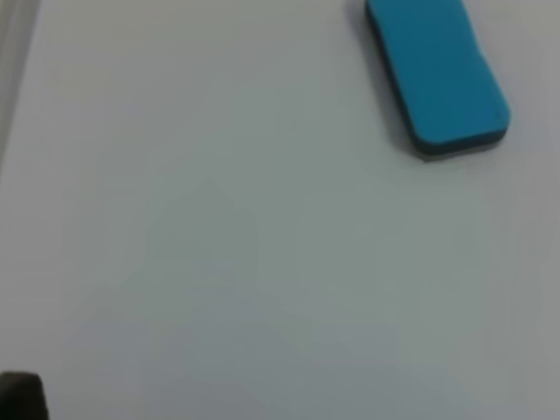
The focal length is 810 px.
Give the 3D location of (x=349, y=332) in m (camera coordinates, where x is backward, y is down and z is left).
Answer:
(-0.362, 0.055, -0.031)

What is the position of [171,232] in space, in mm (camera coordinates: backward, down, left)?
(-390, 11, 52)

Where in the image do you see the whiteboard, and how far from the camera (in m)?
(293, 320), 0.366 m

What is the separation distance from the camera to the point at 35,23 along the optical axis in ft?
1.485

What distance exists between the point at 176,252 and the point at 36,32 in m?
0.154

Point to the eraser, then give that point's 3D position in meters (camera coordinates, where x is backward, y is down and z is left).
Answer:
(435, 62), at (-0.424, -0.077, -0.081)

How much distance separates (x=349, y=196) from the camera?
398mm

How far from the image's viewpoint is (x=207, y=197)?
399 mm

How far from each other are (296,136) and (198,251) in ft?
0.263

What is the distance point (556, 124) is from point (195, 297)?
20.2cm

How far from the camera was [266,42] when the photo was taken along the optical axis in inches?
17.42

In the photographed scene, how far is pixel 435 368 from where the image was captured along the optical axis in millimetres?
351

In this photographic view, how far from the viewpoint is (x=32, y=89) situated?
16.95 inches

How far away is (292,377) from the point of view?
350mm

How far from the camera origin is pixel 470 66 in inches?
16.62

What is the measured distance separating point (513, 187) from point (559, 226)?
0.029 metres
